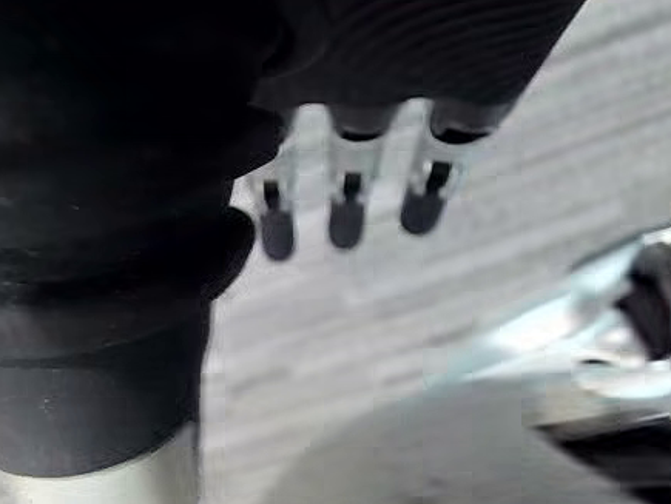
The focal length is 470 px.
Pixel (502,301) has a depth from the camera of 53.6 centimeters.
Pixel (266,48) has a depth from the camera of 6.3 centimeters.
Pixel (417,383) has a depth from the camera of 53.6 centimeters.
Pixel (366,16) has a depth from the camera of 8.3 centimeters.
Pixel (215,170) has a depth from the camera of 5.8 centimeters.
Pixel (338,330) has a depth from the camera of 56.9 centimeters.
